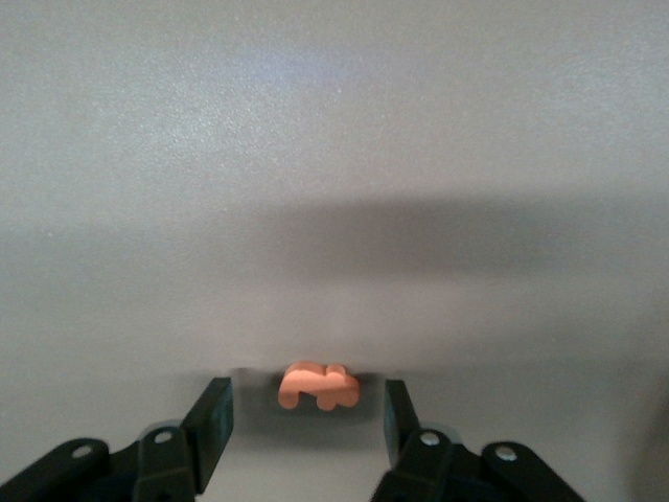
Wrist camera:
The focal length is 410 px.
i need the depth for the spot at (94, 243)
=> Around 15.6 centimeters.
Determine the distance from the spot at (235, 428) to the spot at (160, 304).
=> Around 6.0 centimeters, point to point.
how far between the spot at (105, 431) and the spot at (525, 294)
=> About 18.2 centimeters apart.
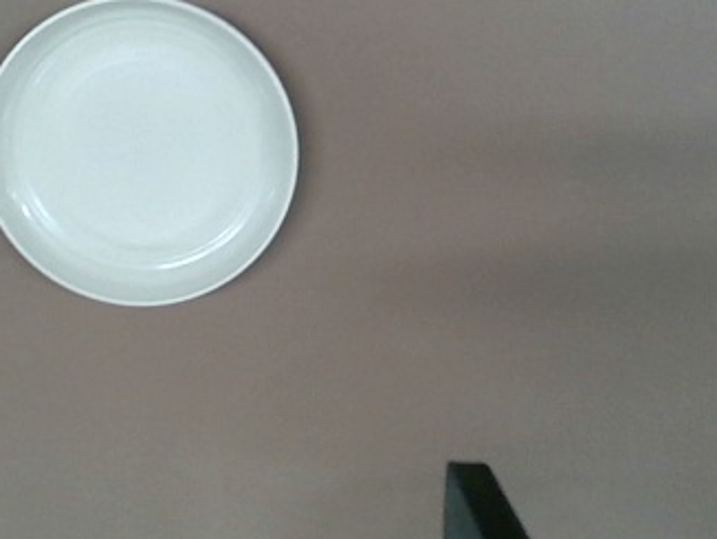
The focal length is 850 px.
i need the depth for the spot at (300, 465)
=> Around 63.3 centimeters.
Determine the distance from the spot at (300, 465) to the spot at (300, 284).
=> Around 14.0 centimeters, point to point.
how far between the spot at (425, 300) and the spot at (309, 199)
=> About 10.8 centimeters apart.
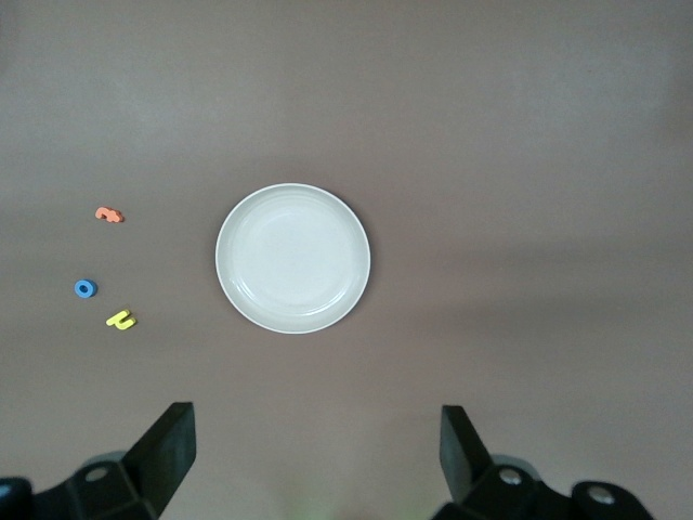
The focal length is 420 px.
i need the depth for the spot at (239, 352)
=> Around 59.8 centimeters.
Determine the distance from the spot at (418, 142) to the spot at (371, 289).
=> Around 20.3 centimeters, point to point.
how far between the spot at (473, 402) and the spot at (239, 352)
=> About 34.9 centimeters apart.
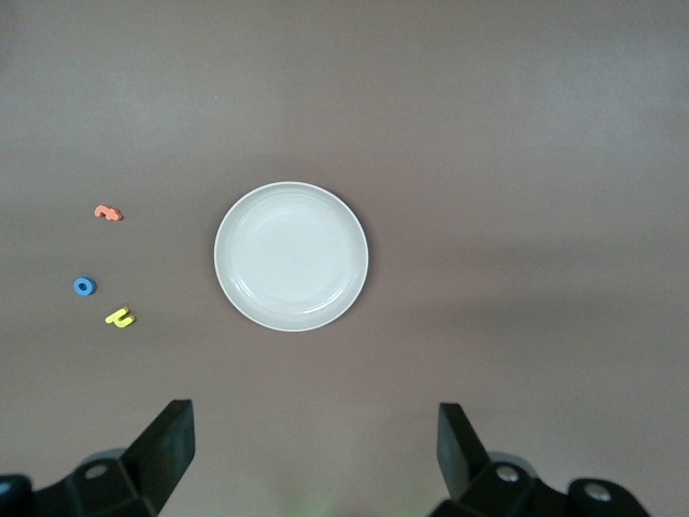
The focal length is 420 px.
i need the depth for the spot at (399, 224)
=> Around 55.5 centimeters.
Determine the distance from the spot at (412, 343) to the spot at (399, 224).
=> Around 17.2 centimeters, point to point.
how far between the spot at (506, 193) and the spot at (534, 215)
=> About 5.0 centimeters apart.
